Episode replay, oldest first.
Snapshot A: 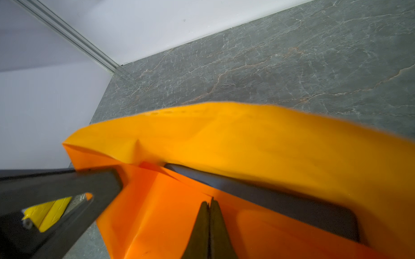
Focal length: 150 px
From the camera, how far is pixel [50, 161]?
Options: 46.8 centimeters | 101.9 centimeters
46.8 centimeters
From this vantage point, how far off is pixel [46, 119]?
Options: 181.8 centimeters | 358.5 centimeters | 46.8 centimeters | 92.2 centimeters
46.8 centimeters
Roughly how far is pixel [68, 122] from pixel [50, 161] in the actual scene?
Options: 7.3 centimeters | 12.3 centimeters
12.3 centimeters
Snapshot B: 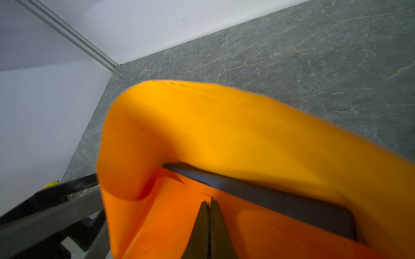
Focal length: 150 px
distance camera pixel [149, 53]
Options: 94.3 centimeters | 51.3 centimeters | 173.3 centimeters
51.3 centimeters
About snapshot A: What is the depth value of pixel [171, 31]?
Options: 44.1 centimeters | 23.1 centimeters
44.1 centimeters
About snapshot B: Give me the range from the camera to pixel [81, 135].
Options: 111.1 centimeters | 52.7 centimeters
52.7 centimeters
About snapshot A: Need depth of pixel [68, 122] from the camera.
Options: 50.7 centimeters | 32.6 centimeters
50.7 centimeters
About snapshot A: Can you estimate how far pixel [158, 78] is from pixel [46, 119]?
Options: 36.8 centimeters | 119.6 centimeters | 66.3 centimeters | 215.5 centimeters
36.8 centimeters
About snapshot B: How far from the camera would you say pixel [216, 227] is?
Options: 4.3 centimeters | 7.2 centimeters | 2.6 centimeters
7.2 centimeters
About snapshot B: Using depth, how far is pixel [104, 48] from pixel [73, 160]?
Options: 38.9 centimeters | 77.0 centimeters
38.9 centimeters
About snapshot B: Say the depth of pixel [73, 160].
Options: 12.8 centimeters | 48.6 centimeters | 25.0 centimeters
48.6 centimeters
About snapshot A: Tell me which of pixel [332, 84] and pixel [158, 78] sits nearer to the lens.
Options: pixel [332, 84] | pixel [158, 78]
pixel [332, 84]
